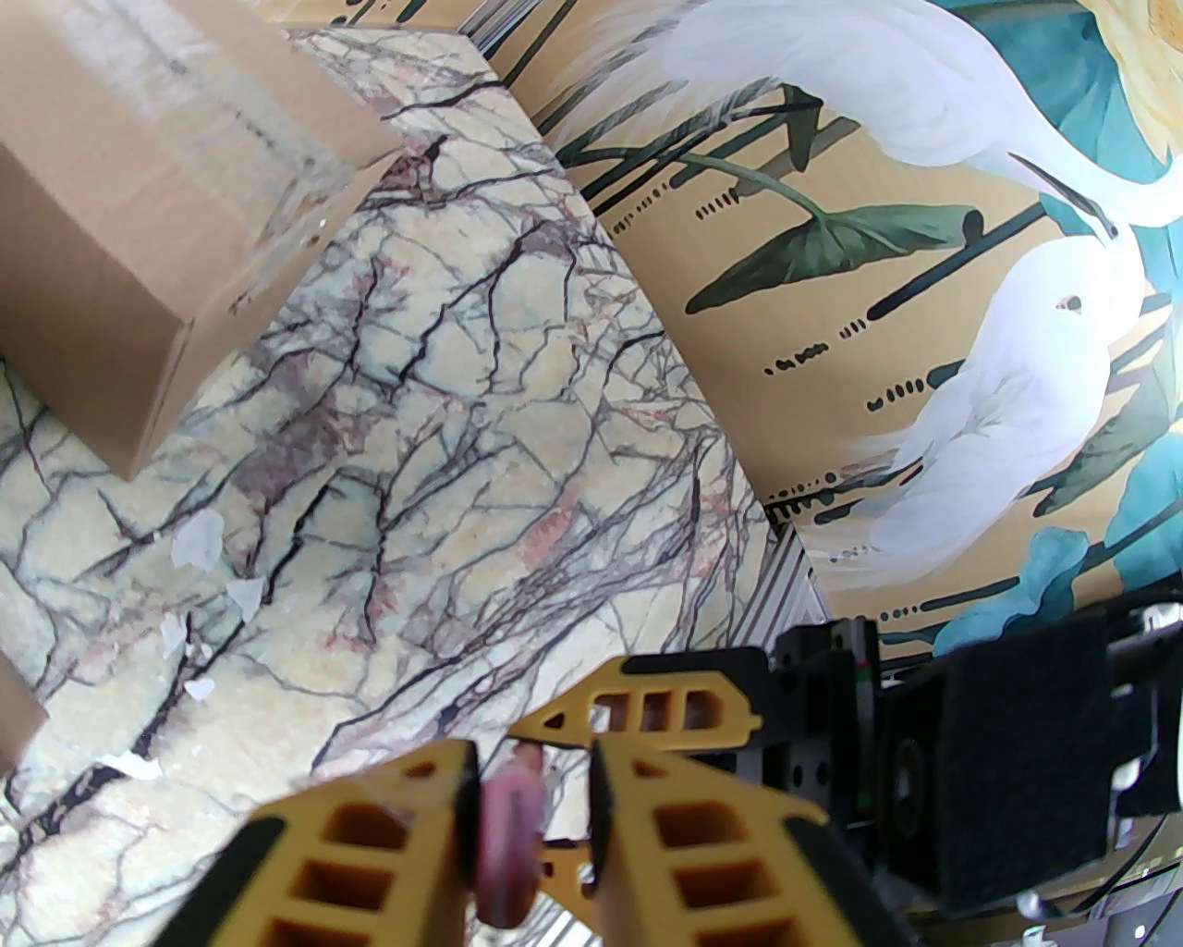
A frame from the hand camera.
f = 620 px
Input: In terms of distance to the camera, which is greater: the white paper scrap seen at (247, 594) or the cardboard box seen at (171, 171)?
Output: Farther: the white paper scrap
